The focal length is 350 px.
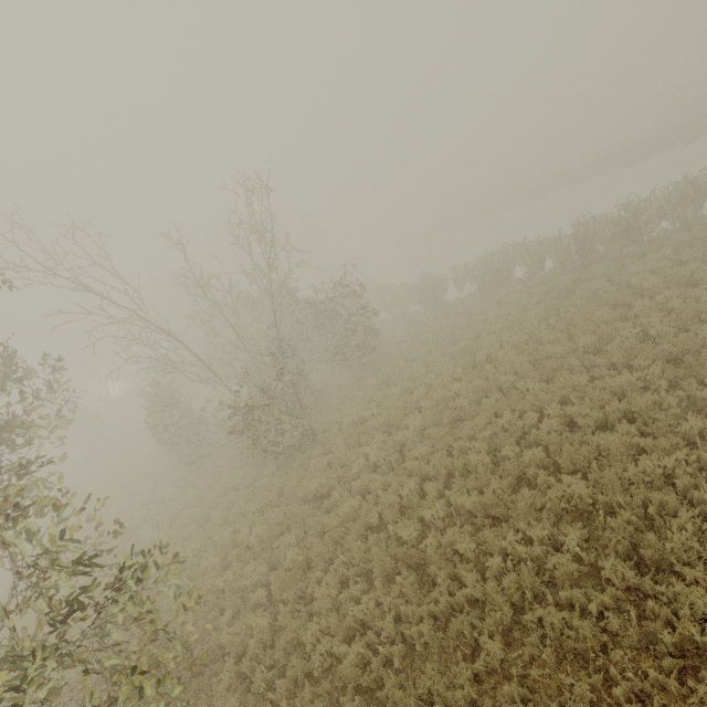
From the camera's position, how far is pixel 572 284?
1581 centimetres

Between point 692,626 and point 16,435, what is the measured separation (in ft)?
39.4

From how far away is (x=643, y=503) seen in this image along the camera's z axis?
634 centimetres

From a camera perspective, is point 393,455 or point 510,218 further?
point 510,218

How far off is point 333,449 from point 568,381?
7.23m

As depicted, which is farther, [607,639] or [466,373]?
[466,373]

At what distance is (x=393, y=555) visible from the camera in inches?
309

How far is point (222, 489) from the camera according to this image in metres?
13.8

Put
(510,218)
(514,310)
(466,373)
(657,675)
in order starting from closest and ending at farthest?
(657,675) → (466,373) → (514,310) → (510,218)

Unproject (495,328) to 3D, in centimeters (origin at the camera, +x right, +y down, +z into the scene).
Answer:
(593, -104, 1477)

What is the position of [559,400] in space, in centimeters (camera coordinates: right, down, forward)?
(562, 128, 965)

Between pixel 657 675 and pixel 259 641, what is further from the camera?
pixel 259 641

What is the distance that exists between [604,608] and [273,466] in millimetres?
10916

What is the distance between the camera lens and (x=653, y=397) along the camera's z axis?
25.2ft

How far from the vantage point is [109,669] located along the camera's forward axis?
5.70m

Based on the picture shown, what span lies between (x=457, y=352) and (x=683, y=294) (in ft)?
23.7

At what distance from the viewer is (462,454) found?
976 cm

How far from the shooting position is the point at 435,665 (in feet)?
18.6

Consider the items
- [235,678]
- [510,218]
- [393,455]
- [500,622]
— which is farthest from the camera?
[510,218]

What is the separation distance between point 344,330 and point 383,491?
372 inches
